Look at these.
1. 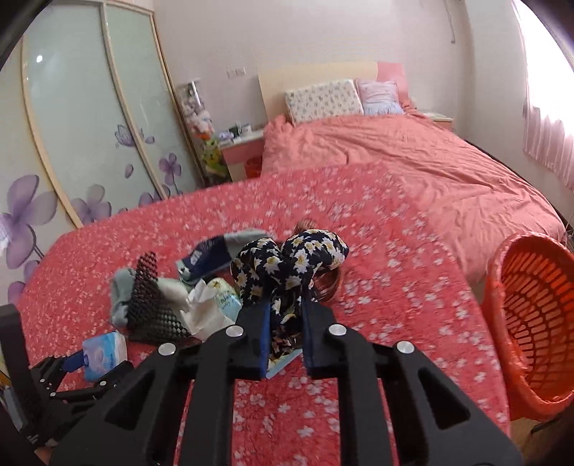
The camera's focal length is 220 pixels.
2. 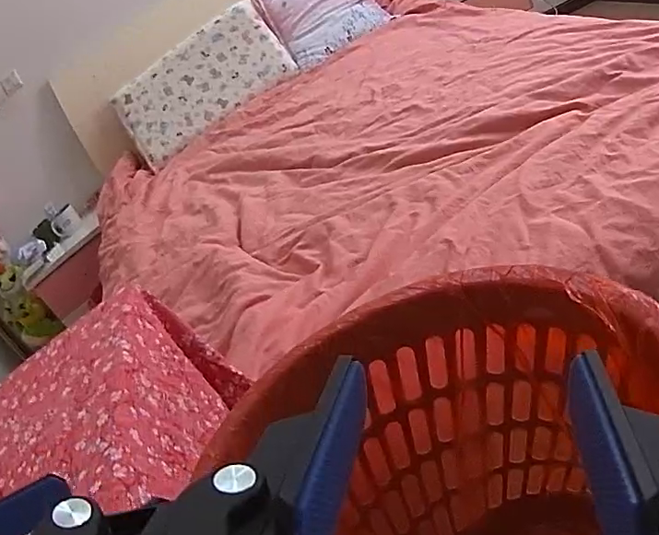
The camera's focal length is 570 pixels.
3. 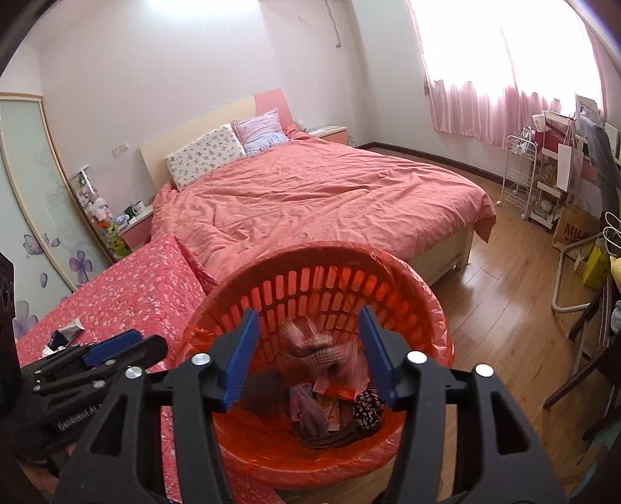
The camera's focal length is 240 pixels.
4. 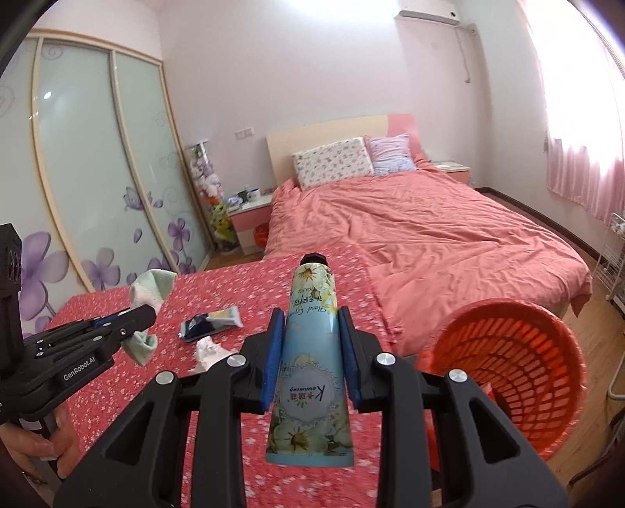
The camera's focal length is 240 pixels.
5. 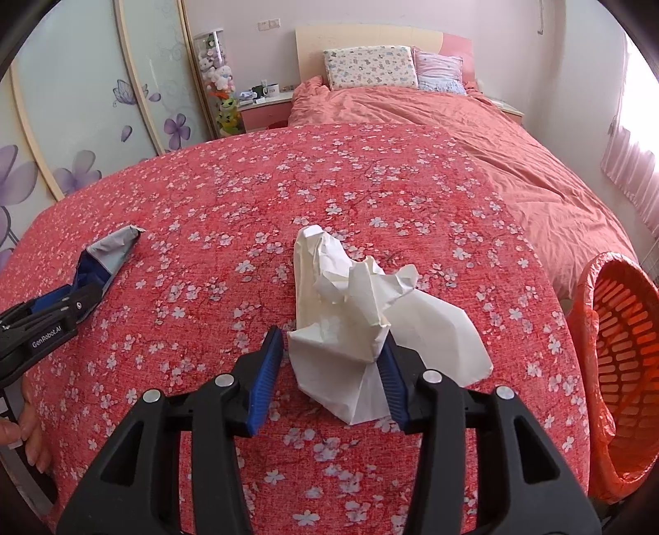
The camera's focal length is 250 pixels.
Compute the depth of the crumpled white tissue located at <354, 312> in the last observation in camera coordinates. Close to 0.097 m.
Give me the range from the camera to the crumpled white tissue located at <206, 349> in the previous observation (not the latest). Approximately 0.283 m.
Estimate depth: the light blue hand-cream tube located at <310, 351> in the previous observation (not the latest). Maybe 0.089 m.
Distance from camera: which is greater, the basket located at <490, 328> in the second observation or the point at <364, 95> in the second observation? The more distant is the point at <364, 95> in the second observation.
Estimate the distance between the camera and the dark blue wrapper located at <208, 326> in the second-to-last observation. Approximately 0.343 m.
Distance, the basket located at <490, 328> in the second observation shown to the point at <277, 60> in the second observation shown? approx 1.861 m
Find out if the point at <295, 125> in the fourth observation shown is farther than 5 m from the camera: No.
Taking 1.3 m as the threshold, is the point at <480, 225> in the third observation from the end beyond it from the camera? No.
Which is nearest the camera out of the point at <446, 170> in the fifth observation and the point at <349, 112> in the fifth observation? The point at <446, 170> in the fifth observation.
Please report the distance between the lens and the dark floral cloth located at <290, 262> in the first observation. Maybe 0.110 m.
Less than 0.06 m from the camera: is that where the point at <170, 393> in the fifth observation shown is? No.
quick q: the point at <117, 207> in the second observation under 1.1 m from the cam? No.
